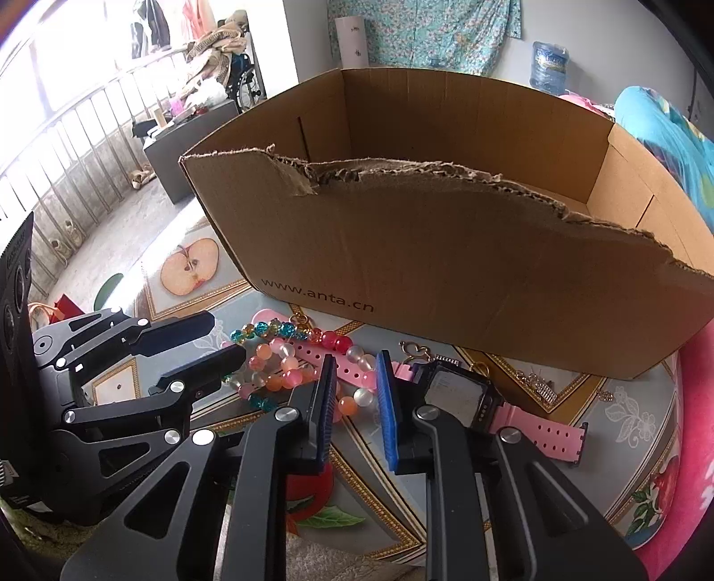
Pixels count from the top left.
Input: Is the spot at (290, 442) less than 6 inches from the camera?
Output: yep
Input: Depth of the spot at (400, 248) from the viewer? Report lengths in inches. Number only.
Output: 4.1
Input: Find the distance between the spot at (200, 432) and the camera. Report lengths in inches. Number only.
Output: 2.6
